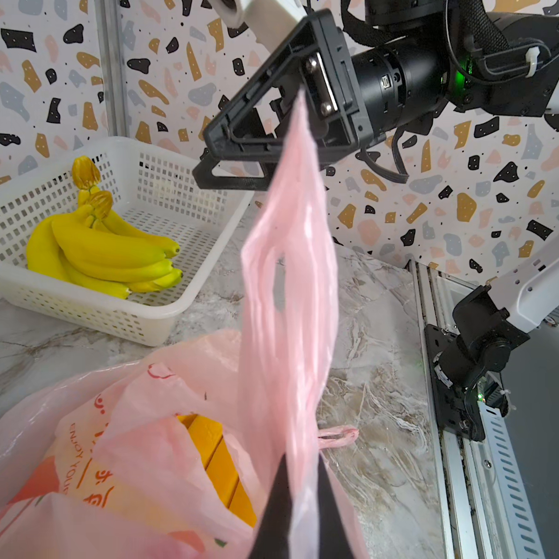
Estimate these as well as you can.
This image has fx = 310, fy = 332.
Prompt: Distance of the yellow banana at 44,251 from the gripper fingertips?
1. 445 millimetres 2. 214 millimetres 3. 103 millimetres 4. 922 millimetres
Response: 1.

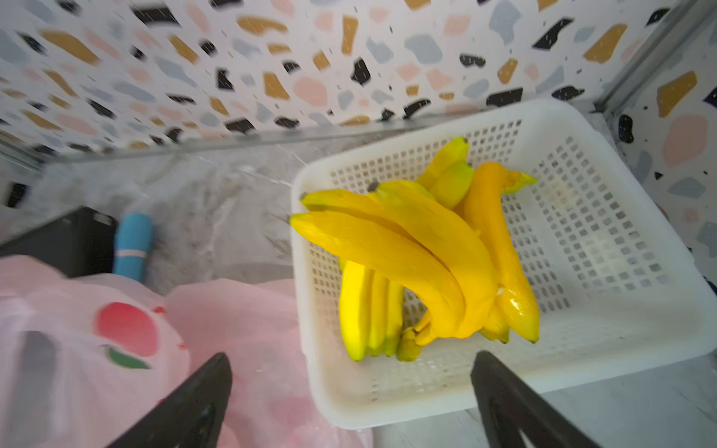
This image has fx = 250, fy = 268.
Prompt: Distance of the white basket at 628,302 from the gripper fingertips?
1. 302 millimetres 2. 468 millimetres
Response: 1.

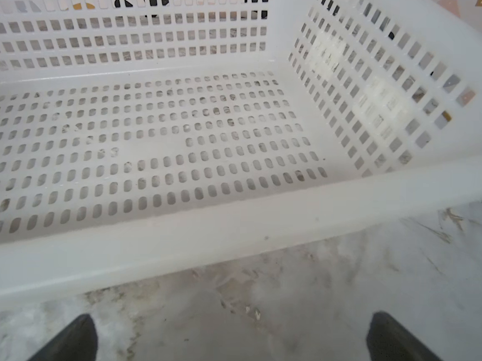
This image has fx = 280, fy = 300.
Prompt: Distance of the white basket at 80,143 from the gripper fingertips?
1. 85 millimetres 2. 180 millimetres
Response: 2.

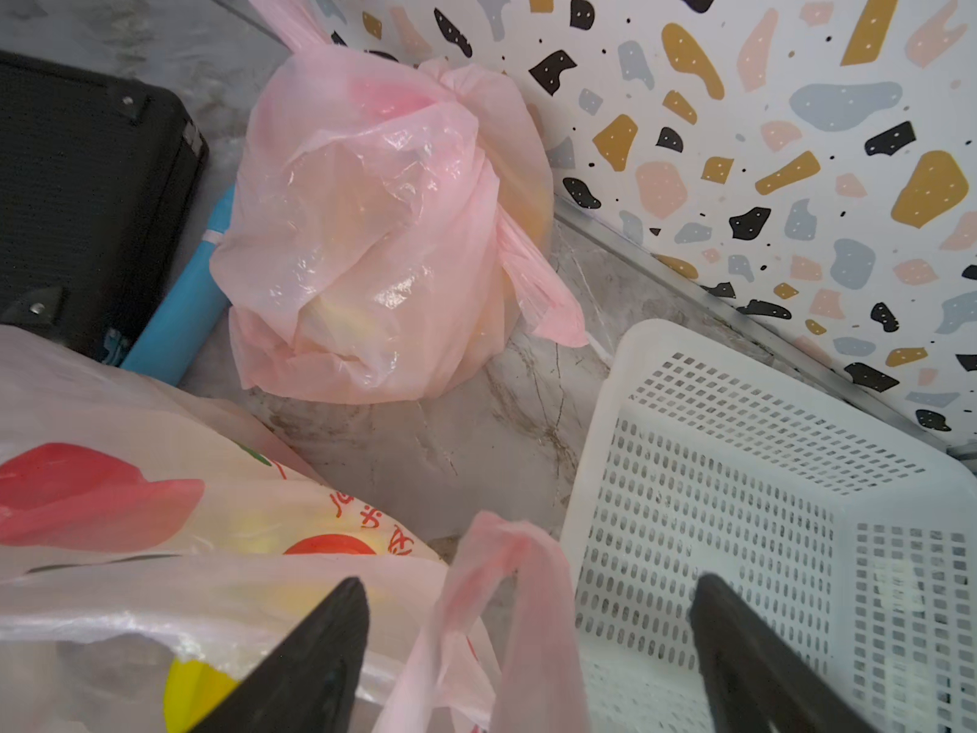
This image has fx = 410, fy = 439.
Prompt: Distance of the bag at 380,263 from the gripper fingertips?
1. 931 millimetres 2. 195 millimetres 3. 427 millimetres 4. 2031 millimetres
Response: 2.

